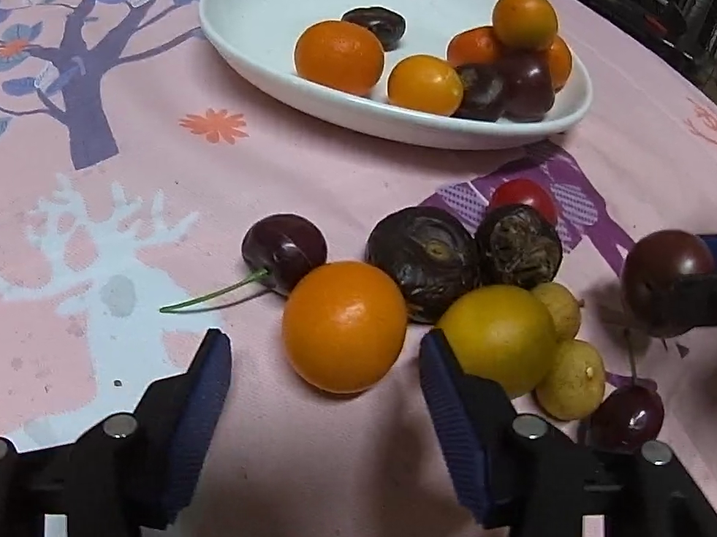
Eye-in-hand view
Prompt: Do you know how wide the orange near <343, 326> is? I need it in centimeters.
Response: 3.5cm

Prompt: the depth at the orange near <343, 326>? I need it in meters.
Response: 0.118m

